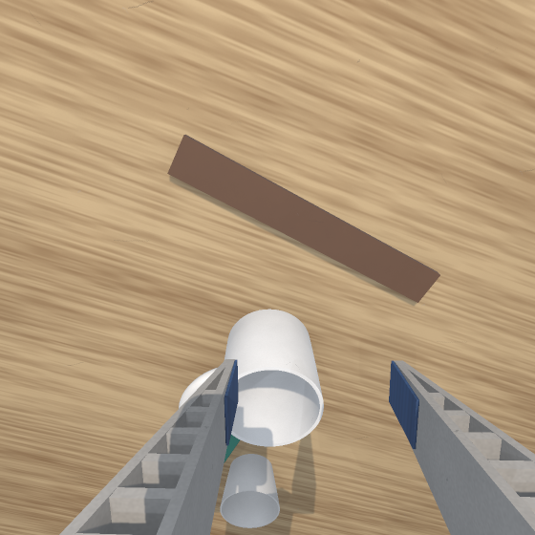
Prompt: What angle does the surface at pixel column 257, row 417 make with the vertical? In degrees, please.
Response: 0

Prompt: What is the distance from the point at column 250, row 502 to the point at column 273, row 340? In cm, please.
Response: 21.5

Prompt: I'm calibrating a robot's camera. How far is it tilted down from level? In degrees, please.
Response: 65

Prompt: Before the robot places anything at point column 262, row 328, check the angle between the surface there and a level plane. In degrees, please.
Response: 89

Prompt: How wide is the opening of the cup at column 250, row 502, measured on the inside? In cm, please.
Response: 5.2

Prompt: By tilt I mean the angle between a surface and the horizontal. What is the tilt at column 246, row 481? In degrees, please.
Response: 82

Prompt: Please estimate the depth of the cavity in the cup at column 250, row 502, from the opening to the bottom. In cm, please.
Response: 3.7

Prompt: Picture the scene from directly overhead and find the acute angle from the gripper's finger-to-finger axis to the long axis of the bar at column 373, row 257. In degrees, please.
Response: 30

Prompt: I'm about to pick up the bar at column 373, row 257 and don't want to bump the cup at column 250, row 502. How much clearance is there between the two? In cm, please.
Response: 21.3

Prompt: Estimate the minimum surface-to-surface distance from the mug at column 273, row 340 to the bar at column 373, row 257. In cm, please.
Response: 5.9

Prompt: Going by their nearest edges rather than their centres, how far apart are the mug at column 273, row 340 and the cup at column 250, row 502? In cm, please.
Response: 9.2

